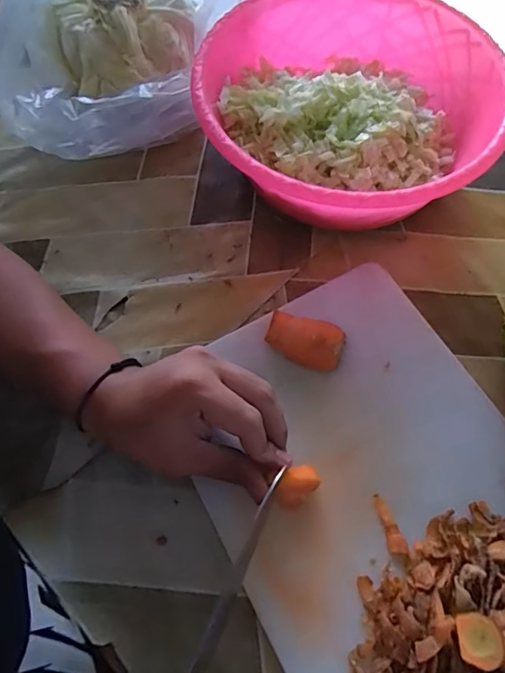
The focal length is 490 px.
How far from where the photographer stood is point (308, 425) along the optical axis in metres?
0.33

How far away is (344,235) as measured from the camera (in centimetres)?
40.0

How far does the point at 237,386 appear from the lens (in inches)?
11.11

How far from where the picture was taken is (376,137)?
35.6cm

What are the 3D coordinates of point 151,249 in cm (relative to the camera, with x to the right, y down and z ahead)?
(-7.8, -7.7, 40.8)

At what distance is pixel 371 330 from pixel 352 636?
0.625ft

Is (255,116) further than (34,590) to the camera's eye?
Yes

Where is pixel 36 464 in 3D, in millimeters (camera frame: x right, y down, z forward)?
(-136, 78, 343)

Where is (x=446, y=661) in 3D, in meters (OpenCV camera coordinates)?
(0.109, 0.173, 0.278)

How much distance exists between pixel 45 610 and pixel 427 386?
10.15 inches

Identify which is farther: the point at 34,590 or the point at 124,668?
the point at 124,668

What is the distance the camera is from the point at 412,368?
0.35 metres

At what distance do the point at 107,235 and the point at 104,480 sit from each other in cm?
19.0

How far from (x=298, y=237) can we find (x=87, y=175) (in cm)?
19.5

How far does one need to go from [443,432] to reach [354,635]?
13.1 centimetres

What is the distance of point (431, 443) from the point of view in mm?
328

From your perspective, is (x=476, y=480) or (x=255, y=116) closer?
(x=476, y=480)

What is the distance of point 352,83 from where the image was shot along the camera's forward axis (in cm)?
37.4

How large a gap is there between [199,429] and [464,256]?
9.98 inches

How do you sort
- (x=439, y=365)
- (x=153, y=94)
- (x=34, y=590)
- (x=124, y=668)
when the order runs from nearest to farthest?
(x=34, y=590), (x=124, y=668), (x=439, y=365), (x=153, y=94)

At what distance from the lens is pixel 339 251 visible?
0.39 m

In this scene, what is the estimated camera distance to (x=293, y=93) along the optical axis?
1.224ft

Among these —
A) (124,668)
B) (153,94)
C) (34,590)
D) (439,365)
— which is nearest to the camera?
(34,590)
